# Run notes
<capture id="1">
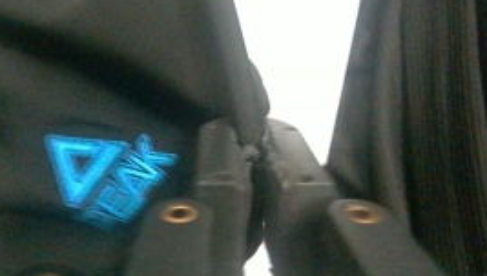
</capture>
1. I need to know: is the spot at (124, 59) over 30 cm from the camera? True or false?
False.
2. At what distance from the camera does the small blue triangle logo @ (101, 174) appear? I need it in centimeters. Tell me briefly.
Approximately 11.6 cm.
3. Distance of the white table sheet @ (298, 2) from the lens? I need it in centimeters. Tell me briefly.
Roughly 17.0 cm.
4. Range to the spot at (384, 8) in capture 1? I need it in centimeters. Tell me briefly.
Close to 20.5 cm.
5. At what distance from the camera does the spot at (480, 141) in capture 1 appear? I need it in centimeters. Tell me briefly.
Looks like 17.0 cm.
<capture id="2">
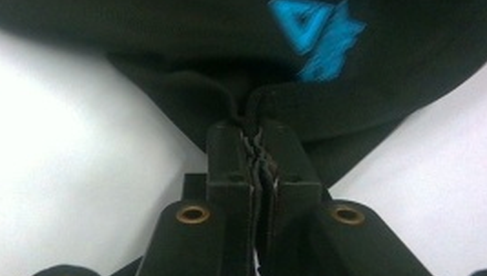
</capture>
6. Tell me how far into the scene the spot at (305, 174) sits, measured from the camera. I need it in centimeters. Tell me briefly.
Maybe 8.0 cm.
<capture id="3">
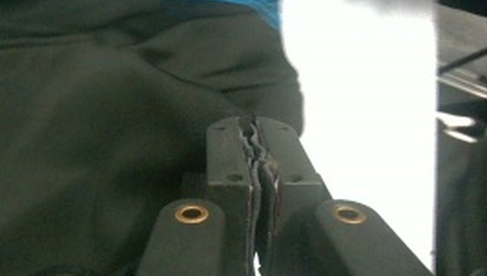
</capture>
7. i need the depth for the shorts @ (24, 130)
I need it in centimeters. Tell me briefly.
I'd estimate 17.7 cm.
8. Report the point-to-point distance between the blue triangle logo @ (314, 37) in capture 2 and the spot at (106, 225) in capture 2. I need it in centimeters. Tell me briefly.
9.7 cm
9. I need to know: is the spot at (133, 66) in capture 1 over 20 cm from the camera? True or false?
False.
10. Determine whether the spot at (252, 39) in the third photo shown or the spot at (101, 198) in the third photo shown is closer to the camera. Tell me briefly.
The spot at (101, 198) in the third photo shown.
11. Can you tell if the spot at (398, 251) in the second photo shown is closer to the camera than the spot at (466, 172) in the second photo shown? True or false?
True.
